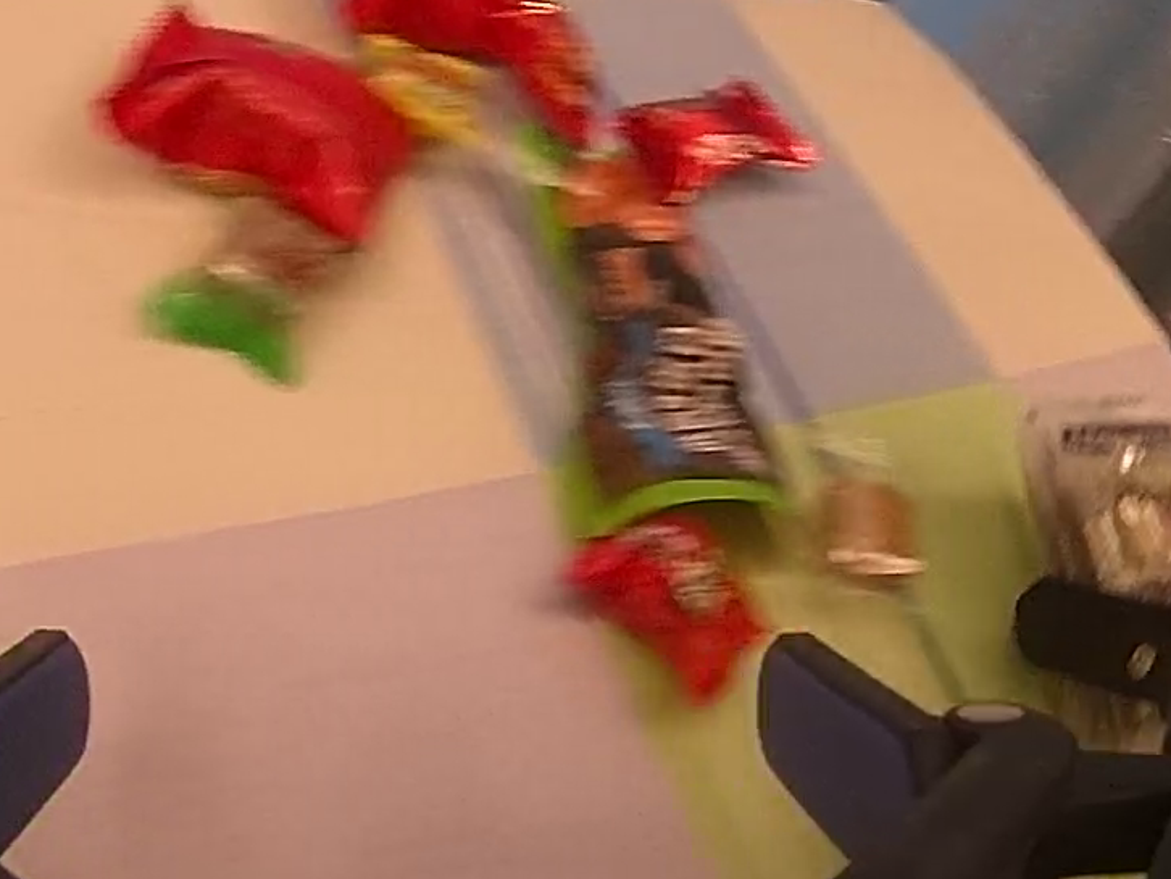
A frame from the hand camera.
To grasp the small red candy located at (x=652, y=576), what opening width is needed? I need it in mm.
22 mm
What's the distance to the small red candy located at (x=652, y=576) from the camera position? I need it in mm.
209 mm
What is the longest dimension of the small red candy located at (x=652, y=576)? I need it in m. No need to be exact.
0.03 m
